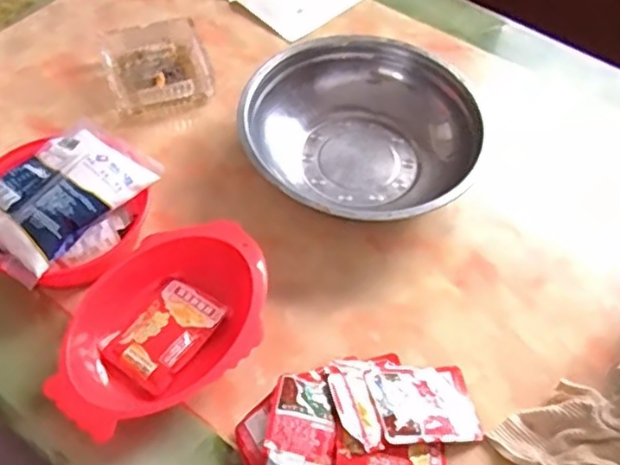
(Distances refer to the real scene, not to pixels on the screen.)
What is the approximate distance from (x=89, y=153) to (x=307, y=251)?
0.23 metres

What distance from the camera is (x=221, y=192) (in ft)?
2.35

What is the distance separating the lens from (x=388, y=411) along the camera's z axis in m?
0.54

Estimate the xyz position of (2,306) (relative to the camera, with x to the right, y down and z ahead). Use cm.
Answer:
(-28.7, 6.9, 61.3)

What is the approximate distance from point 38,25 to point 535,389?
750 millimetres

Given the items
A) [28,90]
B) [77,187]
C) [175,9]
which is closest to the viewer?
[77,187]

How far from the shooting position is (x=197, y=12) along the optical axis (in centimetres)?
89.3

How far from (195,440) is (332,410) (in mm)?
122

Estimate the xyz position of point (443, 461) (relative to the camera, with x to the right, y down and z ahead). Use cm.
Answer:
(11.0, 18.9, 54.2)

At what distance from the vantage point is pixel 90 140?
2.144 ft

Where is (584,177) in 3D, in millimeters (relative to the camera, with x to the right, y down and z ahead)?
(364, -73, 874)

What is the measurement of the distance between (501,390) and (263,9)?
58.5 cm

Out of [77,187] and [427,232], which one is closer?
[77,187]

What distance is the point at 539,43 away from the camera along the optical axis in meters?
0.88

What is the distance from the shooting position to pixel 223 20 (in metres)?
0.88

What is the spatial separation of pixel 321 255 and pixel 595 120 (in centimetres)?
44.2

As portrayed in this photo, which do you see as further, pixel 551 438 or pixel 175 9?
pixel 175 9

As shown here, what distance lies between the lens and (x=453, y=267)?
0.67 m

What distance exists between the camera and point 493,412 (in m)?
0.58

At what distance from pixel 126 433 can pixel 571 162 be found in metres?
0.65

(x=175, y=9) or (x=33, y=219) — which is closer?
(x=33, y=219)

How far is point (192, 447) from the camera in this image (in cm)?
55.7

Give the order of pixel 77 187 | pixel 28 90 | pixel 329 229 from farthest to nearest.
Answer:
pixel 28 90, pixel 329 229, pixel 77 187
